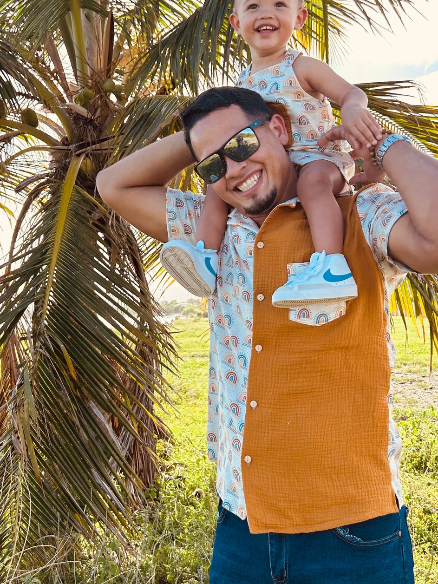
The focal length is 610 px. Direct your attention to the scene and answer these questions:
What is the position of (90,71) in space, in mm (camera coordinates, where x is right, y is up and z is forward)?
(-898, 1542, 4196)

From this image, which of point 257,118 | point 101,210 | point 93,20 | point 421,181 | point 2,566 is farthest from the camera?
point 93,20

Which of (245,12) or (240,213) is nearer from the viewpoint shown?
(240,213)

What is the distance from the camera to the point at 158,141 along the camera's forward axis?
5.74 ft

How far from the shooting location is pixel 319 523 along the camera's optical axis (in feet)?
4.29

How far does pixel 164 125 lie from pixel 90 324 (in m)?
1.01

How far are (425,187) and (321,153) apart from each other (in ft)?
1.84

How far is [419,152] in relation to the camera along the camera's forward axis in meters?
1.33

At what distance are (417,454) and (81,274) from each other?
168 inches

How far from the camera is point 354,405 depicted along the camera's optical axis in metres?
1.36

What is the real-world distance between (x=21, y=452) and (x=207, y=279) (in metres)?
1.50

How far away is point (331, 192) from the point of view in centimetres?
151

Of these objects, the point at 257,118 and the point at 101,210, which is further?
the point at 101,210

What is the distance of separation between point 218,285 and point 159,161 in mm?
406

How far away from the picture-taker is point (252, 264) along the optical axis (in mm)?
1518

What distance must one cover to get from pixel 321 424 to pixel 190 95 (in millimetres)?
2615

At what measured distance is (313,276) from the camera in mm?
1313

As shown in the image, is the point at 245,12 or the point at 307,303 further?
the point at 245,12

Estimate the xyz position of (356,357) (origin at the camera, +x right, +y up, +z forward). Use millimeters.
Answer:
(302, -144, 1377)

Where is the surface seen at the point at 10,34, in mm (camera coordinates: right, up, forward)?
(-1312, 1621, 3742)

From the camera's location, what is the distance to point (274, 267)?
1465 millimetres

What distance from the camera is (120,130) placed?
3466mm

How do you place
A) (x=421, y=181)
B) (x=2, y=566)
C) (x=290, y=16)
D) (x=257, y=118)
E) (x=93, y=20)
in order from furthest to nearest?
1. (x=93, y=20)
2. (x=2, y=566)
3. (x=290, y=16)
4. (x=257, y=118)
5. (x=421, y=181)
